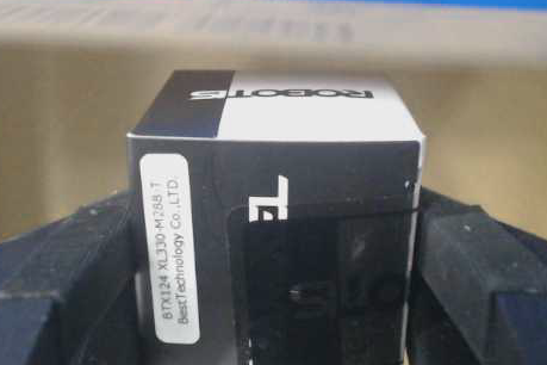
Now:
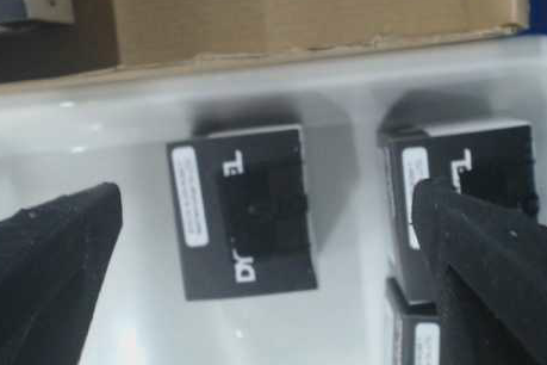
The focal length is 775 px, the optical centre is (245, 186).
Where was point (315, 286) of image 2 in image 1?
out of view
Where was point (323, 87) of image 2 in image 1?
out of view
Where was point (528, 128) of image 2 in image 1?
out of view
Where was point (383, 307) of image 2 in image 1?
out of view
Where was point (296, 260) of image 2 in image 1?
out of view
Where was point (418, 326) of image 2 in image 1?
out of view
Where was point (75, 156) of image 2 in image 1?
out of view
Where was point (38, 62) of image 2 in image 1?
out of view
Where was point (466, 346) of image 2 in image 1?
on the gripper
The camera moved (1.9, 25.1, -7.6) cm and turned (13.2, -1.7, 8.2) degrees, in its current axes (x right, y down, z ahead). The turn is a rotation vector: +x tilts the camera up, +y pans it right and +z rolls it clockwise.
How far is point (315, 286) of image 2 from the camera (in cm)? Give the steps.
Match in image 1: out of view, so can't triangulate
Estimated depth ≈ 26.8 cm
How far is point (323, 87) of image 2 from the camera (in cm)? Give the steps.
Match in image 1: out of view, so can't triangulate
Estimated depth ≈ 30.7 cm
